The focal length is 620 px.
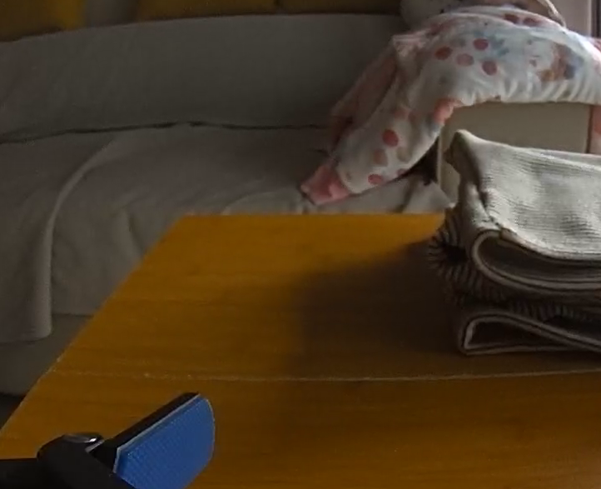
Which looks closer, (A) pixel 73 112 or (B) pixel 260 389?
(B) pixel 260 389

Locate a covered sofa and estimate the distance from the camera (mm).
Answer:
[34, 116], 1578 mm

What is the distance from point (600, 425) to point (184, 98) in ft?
4.75

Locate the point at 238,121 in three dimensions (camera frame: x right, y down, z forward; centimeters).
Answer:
(-15.8, -30.3, 152.3)

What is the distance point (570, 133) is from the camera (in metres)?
0.86

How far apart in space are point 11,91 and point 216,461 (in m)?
1.64

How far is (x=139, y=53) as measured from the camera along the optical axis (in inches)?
60.80

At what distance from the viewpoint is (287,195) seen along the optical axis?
3.084 feet

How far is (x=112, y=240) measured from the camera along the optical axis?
3.137ft

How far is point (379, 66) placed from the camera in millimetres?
967

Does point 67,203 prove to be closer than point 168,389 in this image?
No

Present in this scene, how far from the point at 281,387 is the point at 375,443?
0.193 ft

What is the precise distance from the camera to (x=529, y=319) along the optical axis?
0.927 ft

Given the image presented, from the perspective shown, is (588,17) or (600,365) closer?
(600,365)

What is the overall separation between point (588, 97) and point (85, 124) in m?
1.24

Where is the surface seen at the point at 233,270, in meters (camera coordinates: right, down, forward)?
(-0.046, 0.017, 0.423)

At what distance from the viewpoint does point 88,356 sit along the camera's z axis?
31.2 centimetres

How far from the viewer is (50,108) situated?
5.161 feet
